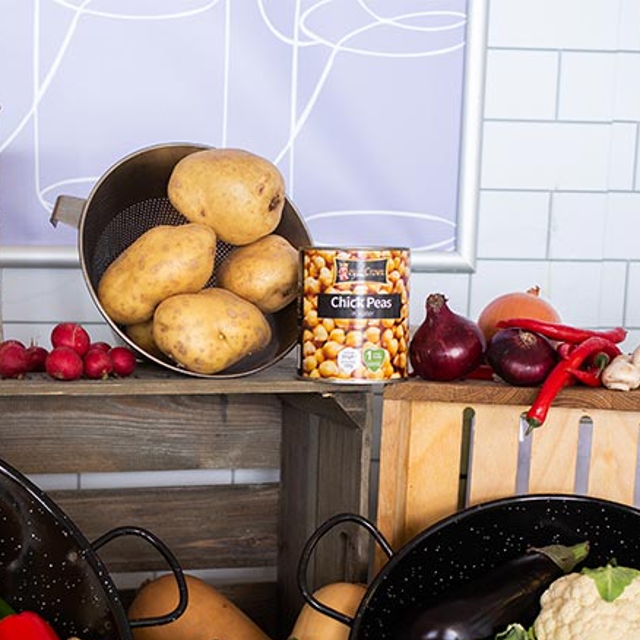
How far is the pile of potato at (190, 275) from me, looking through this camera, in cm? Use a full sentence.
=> The pile of potato at (190, 275) appears at a camera distance of 158.6 cm.
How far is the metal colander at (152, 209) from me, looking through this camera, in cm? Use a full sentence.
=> The metal colander at (152, 209) appears at a camera distance of 165.1 cm.
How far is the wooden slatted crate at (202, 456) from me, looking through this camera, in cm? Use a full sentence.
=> The wooden slatted crate at (202, 456) appears at a camera distance of 186.0 cm.
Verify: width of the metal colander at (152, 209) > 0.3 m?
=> No.
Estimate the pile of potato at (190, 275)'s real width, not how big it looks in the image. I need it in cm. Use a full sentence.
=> The physical width of the pile of potato at (190, 275) comes out to 18.0 cm.
